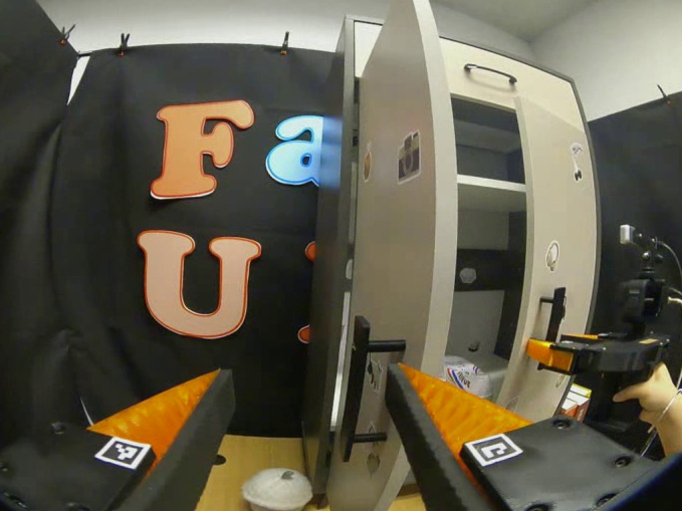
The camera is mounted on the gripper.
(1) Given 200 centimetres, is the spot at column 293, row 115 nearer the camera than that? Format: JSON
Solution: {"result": true}
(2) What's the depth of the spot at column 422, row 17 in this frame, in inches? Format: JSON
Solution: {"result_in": 6.7}
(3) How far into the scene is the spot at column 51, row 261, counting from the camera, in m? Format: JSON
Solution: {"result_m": 0.613}
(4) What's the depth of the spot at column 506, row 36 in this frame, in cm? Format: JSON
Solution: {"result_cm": 191.4}
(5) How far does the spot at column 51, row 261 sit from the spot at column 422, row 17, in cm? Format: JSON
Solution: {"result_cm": 98.8}
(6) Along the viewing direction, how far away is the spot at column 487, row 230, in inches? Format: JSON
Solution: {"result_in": 30.3}
